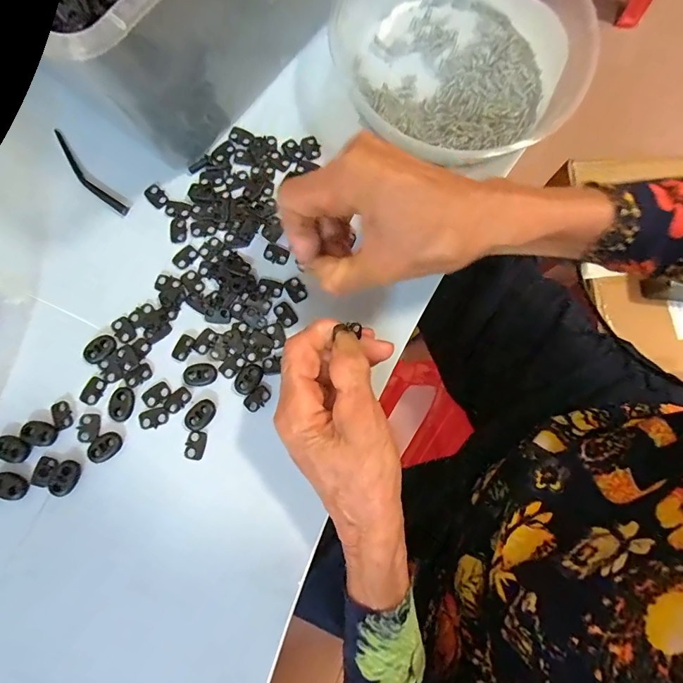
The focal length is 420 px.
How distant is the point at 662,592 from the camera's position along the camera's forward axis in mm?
192

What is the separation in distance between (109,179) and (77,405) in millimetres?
164

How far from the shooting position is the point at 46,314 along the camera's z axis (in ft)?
0.949

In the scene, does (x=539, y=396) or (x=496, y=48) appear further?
(x=539, y=396)

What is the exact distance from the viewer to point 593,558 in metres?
0.238

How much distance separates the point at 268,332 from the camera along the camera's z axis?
29.6cm

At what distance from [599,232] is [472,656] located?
0.303 metres

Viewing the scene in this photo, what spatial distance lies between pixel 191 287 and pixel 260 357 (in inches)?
2.76

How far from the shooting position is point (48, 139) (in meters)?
0.312

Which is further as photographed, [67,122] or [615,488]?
[67,122]

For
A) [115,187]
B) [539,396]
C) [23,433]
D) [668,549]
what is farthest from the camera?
[539,396]

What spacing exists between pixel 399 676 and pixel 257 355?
20.7 centimetres

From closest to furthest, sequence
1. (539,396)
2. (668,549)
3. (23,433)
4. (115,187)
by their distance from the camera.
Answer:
(668,549) → (23,433) → (115,187) → (539,396)

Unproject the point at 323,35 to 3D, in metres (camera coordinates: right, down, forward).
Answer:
(-0.014, -0.230, 0.318)

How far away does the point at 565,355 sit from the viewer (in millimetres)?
465

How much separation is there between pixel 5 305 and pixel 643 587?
405 millimetres

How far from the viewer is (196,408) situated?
27.8cm

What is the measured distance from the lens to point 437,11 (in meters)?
0.344

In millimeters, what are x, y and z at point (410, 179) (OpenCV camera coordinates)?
(35, -81, 213)

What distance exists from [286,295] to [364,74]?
185 mm

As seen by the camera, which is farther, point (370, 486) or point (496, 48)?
point (496, 48)

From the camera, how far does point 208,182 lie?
1.029ft

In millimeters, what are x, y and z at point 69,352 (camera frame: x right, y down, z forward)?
(-184, 7, 285)
